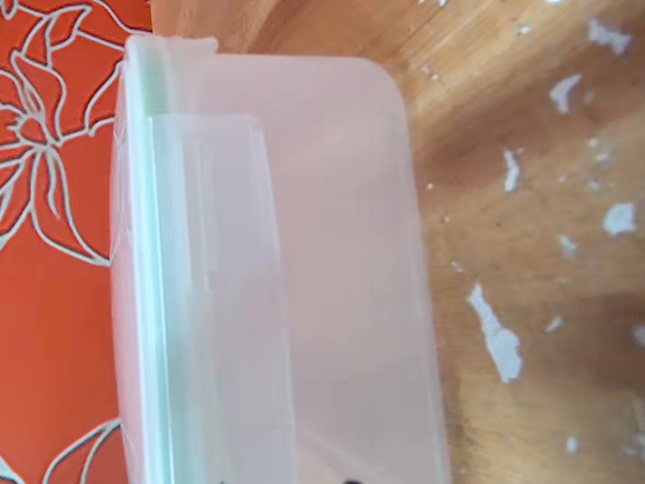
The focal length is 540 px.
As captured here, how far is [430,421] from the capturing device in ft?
0.485

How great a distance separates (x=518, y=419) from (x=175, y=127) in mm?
92

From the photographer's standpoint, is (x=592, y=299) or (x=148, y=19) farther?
(x=148, y=19)

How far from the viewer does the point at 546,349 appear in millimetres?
119

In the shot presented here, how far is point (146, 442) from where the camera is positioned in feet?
0.362

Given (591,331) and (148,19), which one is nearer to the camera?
(591,331)

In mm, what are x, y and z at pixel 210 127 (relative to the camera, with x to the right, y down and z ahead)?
(-27, -25, 121)

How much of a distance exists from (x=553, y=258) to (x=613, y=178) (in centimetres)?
1.8

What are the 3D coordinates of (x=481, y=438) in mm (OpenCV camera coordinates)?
(33, 41, 138)

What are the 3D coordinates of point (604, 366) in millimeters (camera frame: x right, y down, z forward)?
(45, 19, 108)

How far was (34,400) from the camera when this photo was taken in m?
0.541

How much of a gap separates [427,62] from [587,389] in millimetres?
76

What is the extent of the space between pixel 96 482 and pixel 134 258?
0.541 m

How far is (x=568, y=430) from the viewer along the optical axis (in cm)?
11.6

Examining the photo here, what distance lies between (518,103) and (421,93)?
33 mm

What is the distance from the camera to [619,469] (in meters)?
0.108

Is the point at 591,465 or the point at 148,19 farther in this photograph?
the point at 148,19

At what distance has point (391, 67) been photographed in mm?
159

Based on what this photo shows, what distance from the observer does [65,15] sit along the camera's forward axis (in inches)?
24.53

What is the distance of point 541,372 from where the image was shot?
0.397 ft

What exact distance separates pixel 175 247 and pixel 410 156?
0.071m
